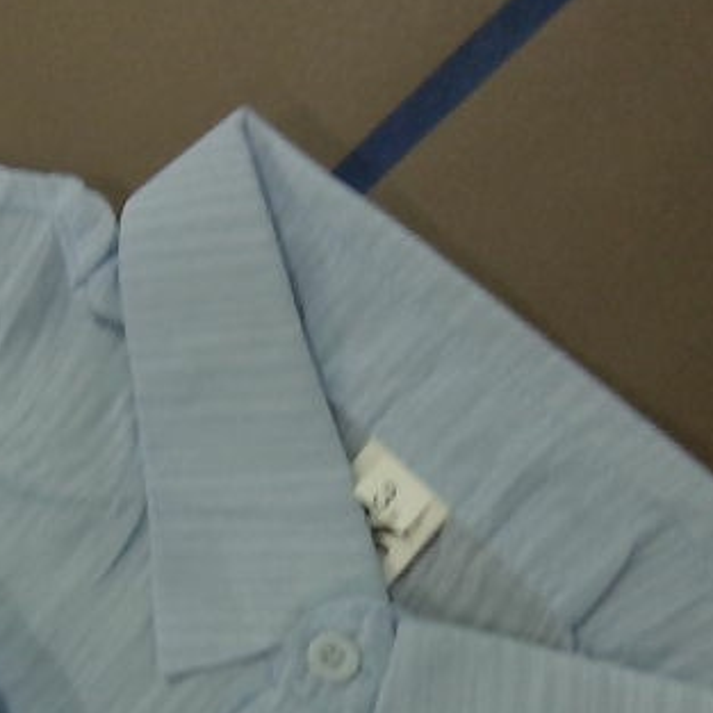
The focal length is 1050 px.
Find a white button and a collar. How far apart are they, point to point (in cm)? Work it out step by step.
White button: at (333, 654), depth ≈ 24.8 cm
Collar: at (256, 525), depth ≈ 25.4 cm
Gap in the image plane ≈ 3.5 cm
Depth gap = 25.4 − 24.8 = 0.6 cm
Total distance = √(gap in the image plane² + depth gap²) = √(3.5² + 0.6²) = 3.6 cm
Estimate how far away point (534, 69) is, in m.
0.23
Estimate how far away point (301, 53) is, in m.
0.25
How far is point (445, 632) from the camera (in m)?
0.24
